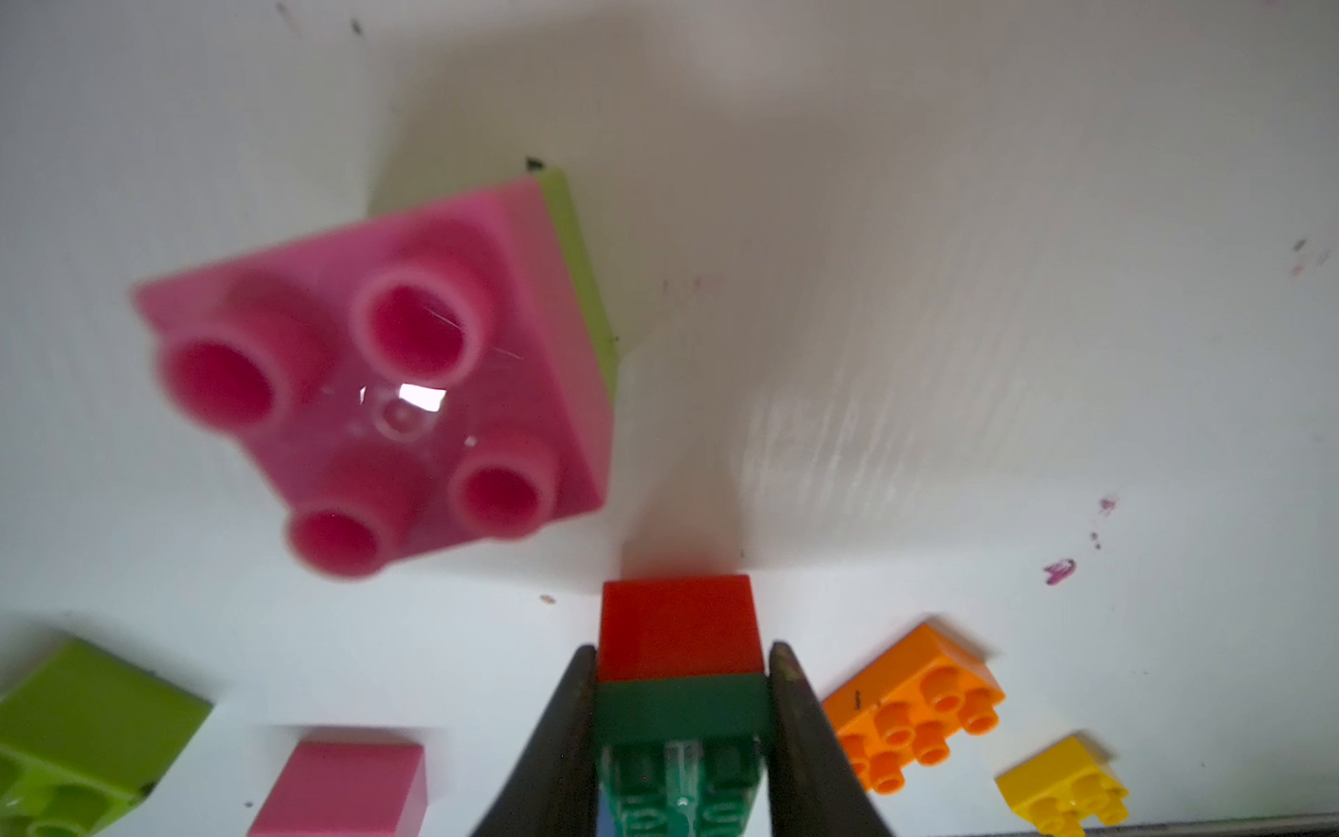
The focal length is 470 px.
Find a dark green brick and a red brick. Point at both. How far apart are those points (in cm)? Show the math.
Dark green brick: pixel (681, 713), depth: about 8.0 cm
Red brick: pixel (678, 626), depth: about 9.1 cm
Difference in the image plane: about 0.9 cm
Depth difference = 9.1 - 8.0 = 1.1 cm
Total distance = sqrt(difference in the image plane^2 + depth difference^2) = sqrt(0.9^2 + 1.1^2) = 1.4 cm
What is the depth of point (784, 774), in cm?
7.7
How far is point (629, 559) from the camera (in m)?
0.11
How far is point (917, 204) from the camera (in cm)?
8.2
